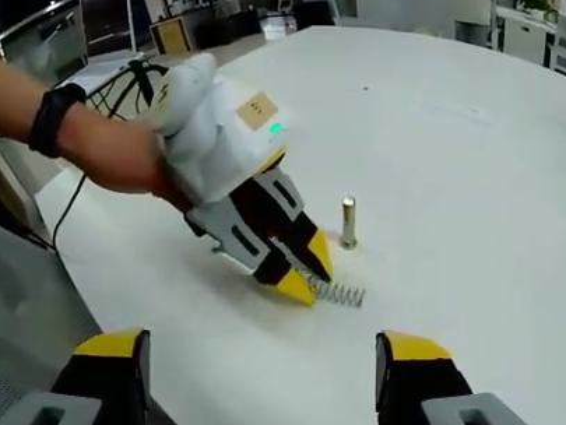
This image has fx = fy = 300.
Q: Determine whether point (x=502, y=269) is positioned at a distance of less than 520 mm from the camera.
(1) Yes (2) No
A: 1
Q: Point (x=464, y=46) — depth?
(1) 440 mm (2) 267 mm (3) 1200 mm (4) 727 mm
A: 4
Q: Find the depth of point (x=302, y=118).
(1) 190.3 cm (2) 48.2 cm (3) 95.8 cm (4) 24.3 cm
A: 2
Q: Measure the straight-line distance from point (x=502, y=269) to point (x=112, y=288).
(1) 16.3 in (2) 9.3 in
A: 1
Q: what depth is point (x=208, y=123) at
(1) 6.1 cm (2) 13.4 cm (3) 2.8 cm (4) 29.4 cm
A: 2
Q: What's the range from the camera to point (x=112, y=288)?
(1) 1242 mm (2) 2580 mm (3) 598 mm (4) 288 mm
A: 4
